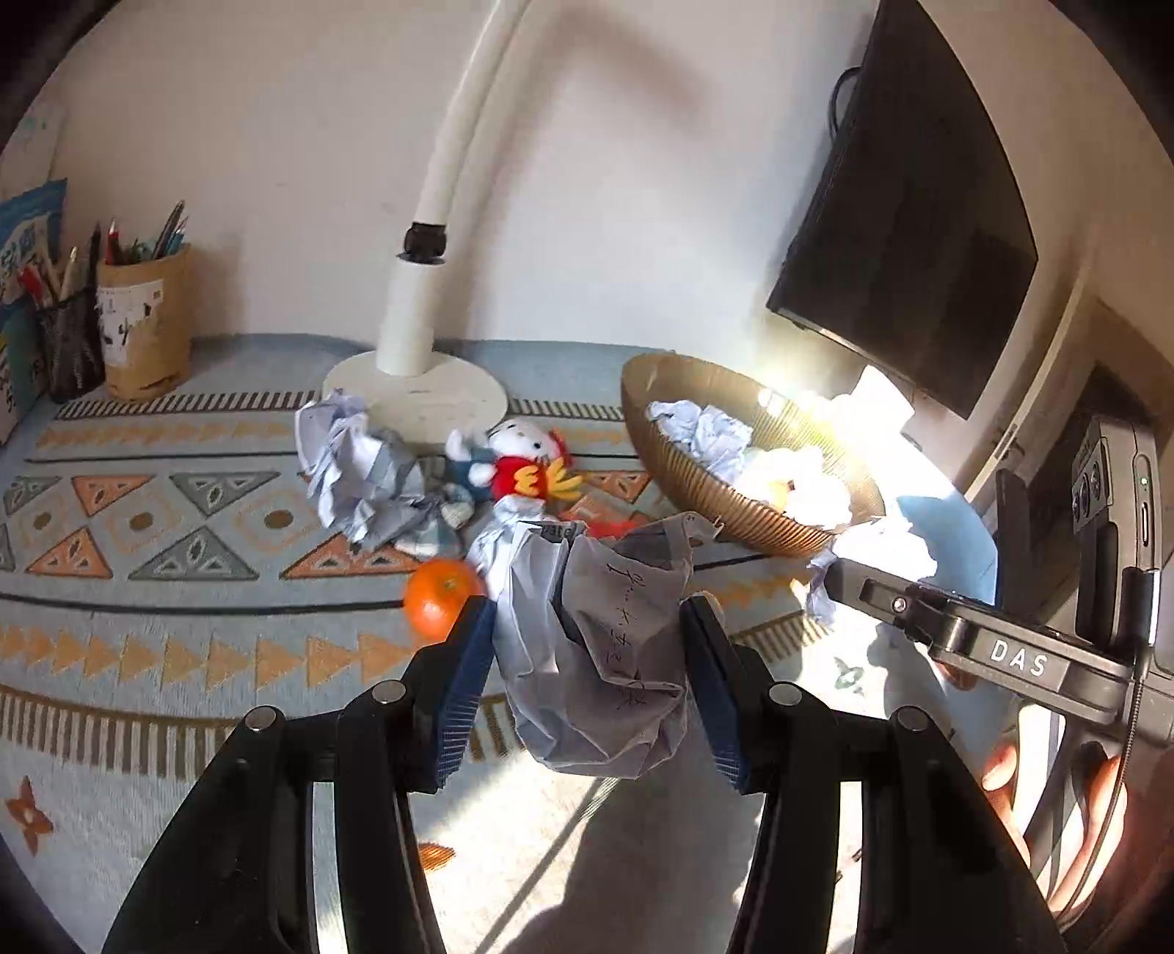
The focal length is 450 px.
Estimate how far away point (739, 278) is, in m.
0.515
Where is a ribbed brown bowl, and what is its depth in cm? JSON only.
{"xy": [756, 525], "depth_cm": 28.0}
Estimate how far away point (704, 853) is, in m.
0.153
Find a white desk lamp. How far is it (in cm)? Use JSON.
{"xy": [422, 392], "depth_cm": 34.9}
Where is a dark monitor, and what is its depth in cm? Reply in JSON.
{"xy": [910, 256], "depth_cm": 44.4}
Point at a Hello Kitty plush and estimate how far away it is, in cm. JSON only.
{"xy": [523, 459], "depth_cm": 29.0}
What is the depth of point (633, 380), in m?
0.383
